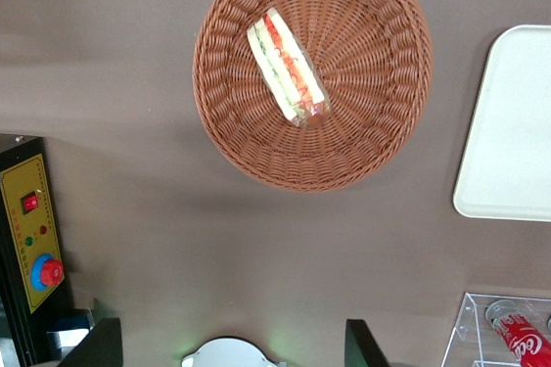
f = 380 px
On a round trip from its current spot to the sandwich and back, does the gripper's return leg head left in the camera view? Answer: Yes.
Moving sideways at a steady speed, the round reddish-brown wicker basket at (380, 110) would exit the picture quickest by heading which way, right or left? Answer: Right.
